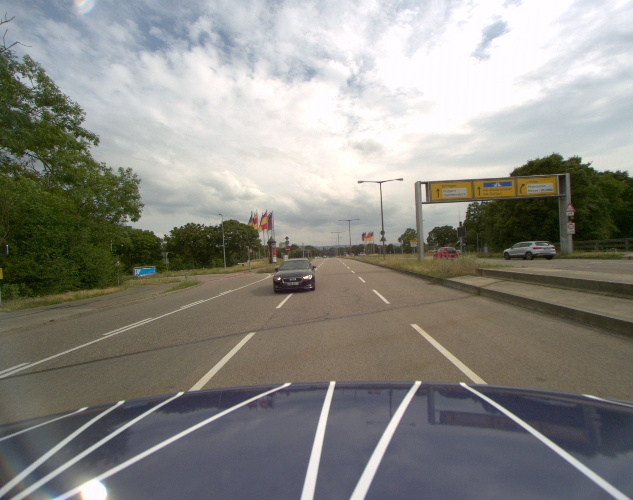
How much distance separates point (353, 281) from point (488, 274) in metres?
7.56

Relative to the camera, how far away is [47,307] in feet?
37.0

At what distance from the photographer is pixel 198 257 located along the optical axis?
230ft

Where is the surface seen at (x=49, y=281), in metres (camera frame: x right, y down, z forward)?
(-12.30, 1.47, 12.60)

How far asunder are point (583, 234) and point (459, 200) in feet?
76.4

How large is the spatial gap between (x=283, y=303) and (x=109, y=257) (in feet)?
49.6

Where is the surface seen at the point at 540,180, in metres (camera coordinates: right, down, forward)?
(18.64, -5.74, 19.86)

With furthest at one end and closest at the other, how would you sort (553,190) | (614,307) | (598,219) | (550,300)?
(598,219) → (553,190) → (550,300) → (614,307)

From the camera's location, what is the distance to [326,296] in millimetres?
9815

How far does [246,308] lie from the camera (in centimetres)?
868

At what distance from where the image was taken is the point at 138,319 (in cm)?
831

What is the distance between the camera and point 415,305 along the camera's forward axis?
809 centimetres

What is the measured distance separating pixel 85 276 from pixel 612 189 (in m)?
52.4

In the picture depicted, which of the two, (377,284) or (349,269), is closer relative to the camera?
(377,284)

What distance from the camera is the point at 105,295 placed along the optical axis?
15131 millimetres

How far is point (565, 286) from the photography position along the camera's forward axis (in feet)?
20.8

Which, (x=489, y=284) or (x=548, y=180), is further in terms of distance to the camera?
(x=548, y=180)

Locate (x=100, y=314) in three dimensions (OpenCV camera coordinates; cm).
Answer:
(-753, 229, 939)

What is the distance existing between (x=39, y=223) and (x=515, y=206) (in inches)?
1751

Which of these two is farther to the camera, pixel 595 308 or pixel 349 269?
pixel 349 269

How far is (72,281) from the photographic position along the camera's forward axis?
47.3ft

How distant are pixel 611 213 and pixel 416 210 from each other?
3391 centimetres

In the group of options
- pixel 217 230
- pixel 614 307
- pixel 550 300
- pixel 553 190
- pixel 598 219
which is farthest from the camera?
pixel 217 230
